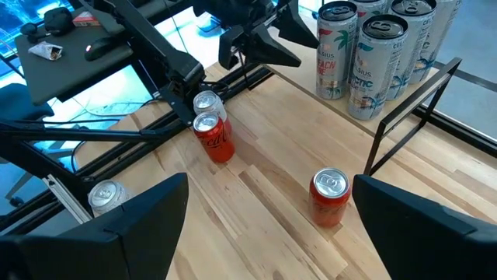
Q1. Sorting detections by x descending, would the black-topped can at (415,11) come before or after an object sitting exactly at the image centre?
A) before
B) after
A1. A) before

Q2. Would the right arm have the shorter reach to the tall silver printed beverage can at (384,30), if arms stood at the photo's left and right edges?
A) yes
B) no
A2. A) yes

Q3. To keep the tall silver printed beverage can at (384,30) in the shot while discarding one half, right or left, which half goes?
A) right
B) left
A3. B) left

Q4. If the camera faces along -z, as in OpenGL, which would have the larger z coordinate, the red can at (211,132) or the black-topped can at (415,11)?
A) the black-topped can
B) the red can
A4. A) the black-topped can

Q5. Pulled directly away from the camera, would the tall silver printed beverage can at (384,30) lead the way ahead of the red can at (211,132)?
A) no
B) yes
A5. A) no

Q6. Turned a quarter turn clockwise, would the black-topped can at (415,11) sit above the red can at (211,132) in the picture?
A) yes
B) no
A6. B) no

